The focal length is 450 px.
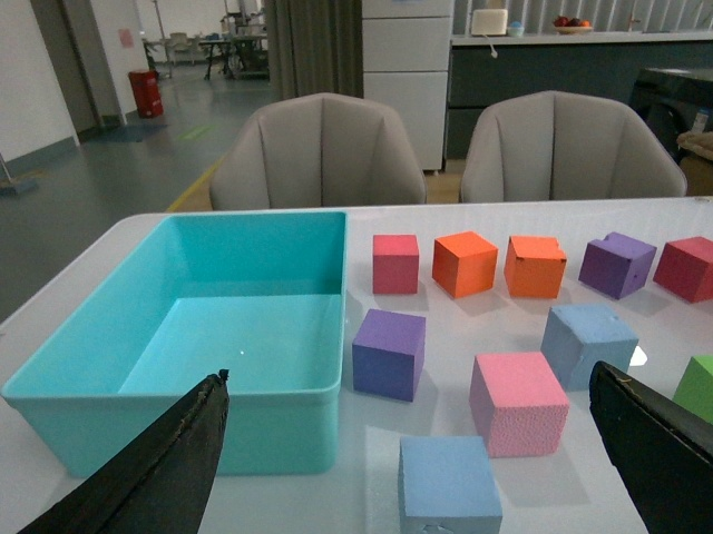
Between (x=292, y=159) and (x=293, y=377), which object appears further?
(x=292, y=159)

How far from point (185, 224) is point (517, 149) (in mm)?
761

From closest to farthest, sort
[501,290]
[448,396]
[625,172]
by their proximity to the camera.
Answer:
1. [448,396]
2. [501,290]
3. [625,172]

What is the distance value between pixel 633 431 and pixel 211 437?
8.3cm

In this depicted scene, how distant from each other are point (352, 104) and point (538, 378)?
0.834 metres

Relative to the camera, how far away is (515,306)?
1.861ft

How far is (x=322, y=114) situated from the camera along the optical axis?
1.042 m

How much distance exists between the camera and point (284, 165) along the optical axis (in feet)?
3.478

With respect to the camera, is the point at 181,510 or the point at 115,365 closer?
the point at 181,510

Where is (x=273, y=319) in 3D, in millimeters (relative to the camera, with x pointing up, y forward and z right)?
(-58, 552, -102)

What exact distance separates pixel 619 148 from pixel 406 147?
47.7 cm

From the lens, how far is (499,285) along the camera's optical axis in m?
0.609

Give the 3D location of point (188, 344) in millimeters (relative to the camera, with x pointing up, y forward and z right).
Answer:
(-82, 515, -194)

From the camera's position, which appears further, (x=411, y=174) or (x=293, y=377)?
(x=411, y=174)

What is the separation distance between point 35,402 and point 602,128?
1113mm

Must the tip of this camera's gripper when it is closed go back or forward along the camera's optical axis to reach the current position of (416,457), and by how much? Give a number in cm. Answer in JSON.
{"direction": "forward", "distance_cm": 20.3}

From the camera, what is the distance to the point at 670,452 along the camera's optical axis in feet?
0.252

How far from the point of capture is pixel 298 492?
1.159 feet

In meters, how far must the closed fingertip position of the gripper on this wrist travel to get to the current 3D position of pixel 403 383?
0.326

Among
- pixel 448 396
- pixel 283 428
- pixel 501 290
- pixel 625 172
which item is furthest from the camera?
pixel 625 172

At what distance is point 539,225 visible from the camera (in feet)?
2.564

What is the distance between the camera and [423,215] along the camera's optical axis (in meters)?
0.832

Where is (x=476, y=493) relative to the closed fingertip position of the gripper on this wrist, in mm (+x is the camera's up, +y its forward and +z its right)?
(-118, 179, 67)

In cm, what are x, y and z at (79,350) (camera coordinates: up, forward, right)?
(-6.9, 38.9, -24.4)

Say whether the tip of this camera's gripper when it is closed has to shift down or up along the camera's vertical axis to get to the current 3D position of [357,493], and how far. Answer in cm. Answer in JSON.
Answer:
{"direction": "down", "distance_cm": 15.3}

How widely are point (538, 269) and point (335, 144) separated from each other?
2.054ft

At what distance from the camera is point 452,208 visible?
853 mm
